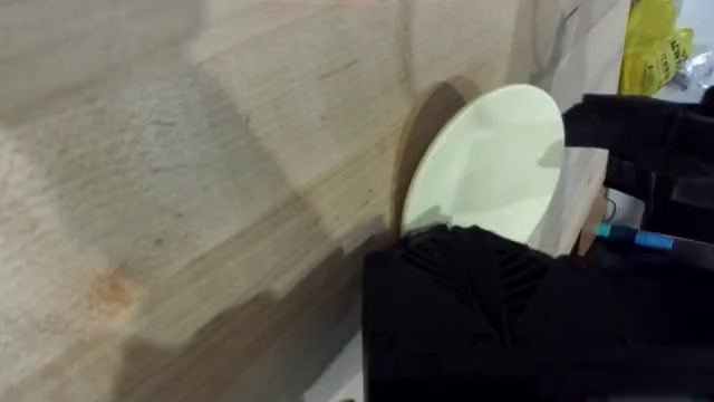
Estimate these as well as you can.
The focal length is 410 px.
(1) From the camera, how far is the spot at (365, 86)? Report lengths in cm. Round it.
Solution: around 15 cm
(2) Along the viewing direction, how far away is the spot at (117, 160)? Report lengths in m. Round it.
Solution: around 0.09 m
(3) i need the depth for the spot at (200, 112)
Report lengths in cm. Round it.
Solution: around 10 cm
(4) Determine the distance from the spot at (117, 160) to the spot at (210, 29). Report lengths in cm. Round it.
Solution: around 4 cm
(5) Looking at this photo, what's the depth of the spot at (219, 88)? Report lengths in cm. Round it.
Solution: around 10 cm
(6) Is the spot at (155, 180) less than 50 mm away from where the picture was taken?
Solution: nope
